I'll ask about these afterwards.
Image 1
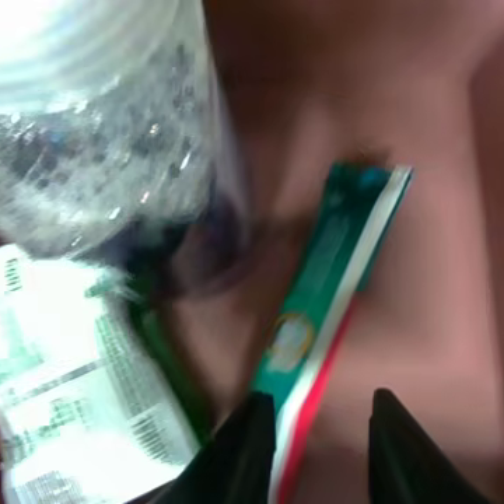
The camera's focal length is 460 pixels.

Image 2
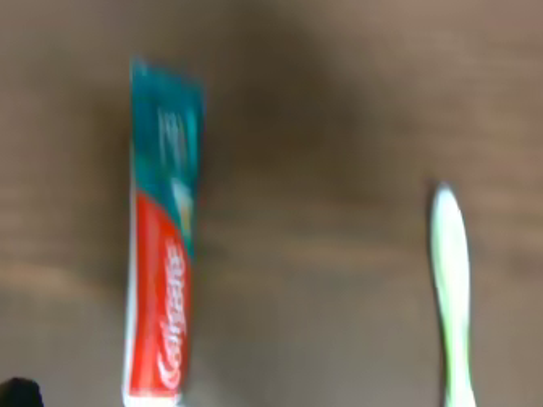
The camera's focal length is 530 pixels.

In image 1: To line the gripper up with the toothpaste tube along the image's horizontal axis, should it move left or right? right
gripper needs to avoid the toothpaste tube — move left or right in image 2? right
